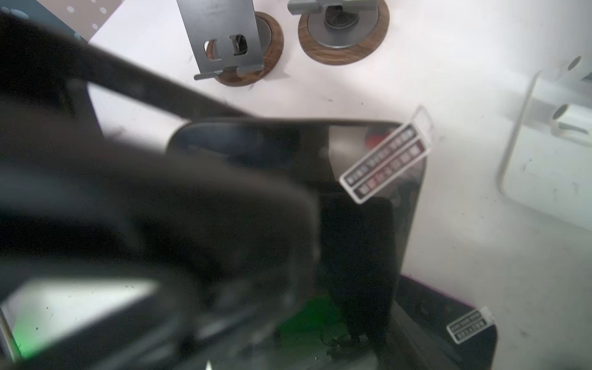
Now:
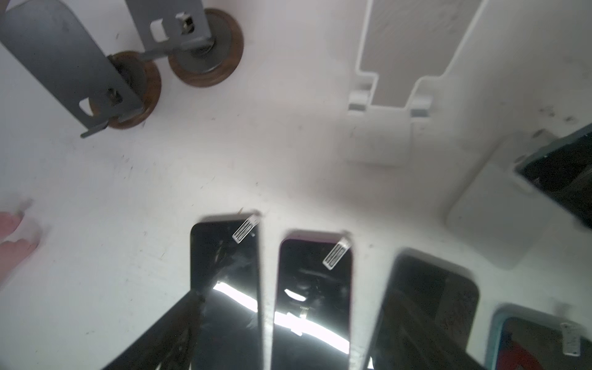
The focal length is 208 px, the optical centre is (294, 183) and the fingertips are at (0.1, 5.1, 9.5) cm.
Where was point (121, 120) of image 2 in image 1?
[238, 73]
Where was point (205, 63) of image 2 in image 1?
[338, 39]
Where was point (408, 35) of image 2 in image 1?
out of view
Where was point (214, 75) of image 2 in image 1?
[347, 53]
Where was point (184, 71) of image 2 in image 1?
[314, 41]
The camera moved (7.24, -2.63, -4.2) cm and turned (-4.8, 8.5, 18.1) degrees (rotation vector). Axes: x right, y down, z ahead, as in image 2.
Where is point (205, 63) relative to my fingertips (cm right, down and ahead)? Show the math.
Match in image 1: (338, 39)
Lens distortion: small
Corrected for the turn = (338, 39) rotated by (4.8, -8.5, -18.1) degrees = (257, 10)
Shift in y = 10 - 63 = -53 px
Pixels from centre = 10 - 183 = -173 px
Depth = (focal length * move down - pixels from centre * move ahead) / shift = (208 * (-2.63) - (-173) * (-4.2)) / (-53) = (-547.04 - 726.6) / (-53) = -1273.64 / (-53) = 24.0 cm
Right of the camera ~ -10.3 cm
Down from the camera ~ -12.9 cm
From the fingertips = (right, down, depth) - fingertips = (-10.3, -12.9, 24.0) - (0.1, 5.1, 9.5) = (-10.4, -18.0, 14.5) cm
Between the fingers? no
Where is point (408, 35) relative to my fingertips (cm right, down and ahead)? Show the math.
Match in image 1: out of view, so can't triangulate
Estimated depth ~ 13.7 cm
Right of the camera ~ 7.5 cm
Down from the camera ~ -9.1 cm
From the fingertips = (right, down, depth) - fingertips = (7.5, -9.1, 13.7) - (0.1, 5.1, 9.5) = (7.4, -14.2, 4.2) cm
Between the fingers? no
